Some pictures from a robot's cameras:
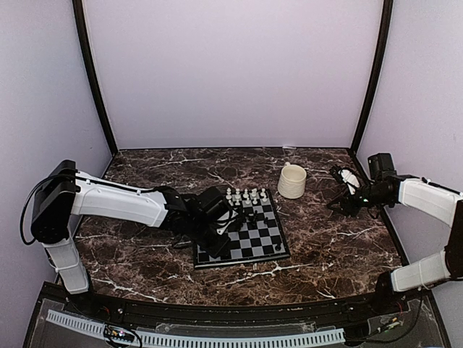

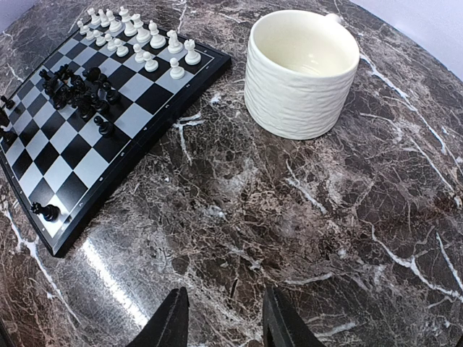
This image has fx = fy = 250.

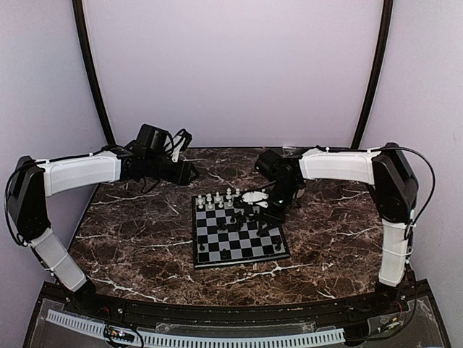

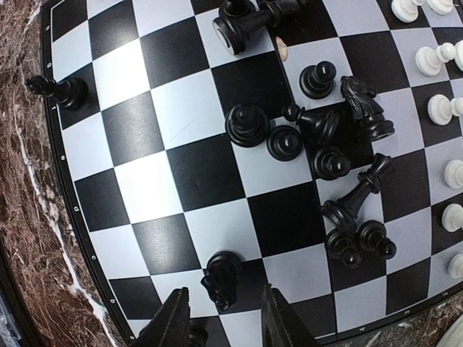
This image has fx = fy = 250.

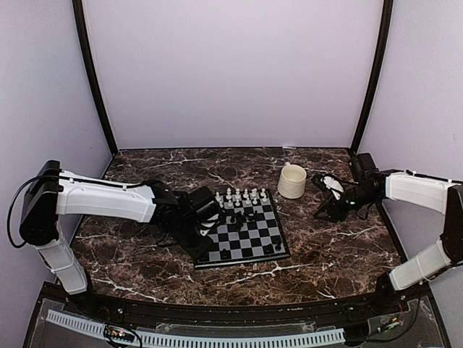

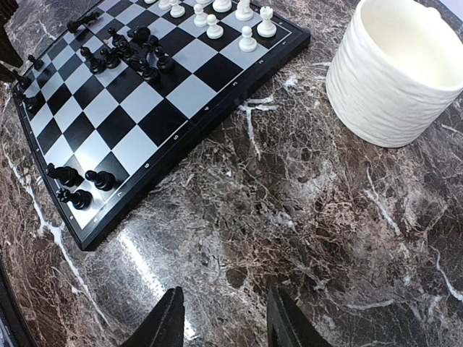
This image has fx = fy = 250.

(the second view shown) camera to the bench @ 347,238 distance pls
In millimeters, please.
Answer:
approximately 196 millimetres
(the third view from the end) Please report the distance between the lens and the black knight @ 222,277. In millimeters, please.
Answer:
approximately 104 millimetres
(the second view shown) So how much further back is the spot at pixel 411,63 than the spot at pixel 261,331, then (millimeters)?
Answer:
approximately 89 millimetres
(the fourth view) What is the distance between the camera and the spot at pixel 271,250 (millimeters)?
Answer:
approximately 116 millimetres
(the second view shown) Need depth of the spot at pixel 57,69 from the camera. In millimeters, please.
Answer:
approximately 285 millimetres
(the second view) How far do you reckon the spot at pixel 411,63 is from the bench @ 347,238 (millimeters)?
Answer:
approximately 279 millimetres
